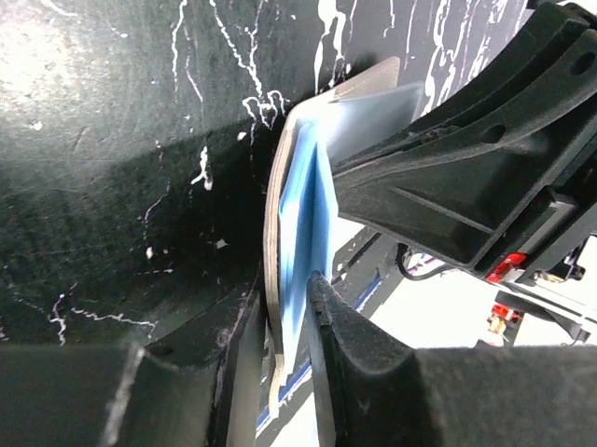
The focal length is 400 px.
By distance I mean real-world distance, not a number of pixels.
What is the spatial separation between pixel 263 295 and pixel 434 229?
10.1cm

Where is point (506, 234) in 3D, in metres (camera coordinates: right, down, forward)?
(0.090, 0.005, 0.174)

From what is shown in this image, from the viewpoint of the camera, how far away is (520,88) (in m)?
0.16

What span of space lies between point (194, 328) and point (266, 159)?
0.09 metres

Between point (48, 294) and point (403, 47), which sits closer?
point (48, 294)

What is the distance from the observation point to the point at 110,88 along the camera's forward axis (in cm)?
9.5

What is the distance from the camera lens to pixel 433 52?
10.51 inches

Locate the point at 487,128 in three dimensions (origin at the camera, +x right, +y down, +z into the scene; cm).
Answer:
(7.1, -3.5, 15.2)

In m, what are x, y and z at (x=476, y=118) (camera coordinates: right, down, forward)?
(0.074, -0.043, 0.168)

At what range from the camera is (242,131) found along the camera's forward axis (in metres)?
0.14

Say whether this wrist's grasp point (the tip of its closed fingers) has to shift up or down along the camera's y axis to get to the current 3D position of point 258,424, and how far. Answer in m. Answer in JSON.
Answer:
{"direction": "down", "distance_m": 0.117}

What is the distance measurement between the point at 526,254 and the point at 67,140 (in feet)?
0.58

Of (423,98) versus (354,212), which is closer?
(354,212)

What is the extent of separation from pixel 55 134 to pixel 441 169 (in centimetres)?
14.1

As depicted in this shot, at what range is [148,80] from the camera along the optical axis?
0.336 feet

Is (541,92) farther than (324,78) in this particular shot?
No

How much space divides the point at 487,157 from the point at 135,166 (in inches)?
5.22

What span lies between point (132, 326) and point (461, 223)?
0.470ft

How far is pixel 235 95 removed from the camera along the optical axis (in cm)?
13.1

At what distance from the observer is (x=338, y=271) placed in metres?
0.29

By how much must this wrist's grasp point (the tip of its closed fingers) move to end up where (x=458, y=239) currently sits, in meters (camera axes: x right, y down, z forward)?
(0.080, -0.012, 0.039)

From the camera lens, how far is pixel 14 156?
0.08 metres

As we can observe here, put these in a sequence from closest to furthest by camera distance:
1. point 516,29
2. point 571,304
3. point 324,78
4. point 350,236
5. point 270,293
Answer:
1. point 270,293
2. point 324,78
3. point 350,236
4. point 516,29
5. point 571,304

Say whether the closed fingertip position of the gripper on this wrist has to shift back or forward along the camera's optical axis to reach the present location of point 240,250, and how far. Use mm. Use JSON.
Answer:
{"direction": "forward", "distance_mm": 20}

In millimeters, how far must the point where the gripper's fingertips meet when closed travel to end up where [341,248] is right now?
130

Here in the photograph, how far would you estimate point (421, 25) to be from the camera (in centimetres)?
23.3

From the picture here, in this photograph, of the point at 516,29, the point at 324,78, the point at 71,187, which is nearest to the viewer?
the point at 71,187
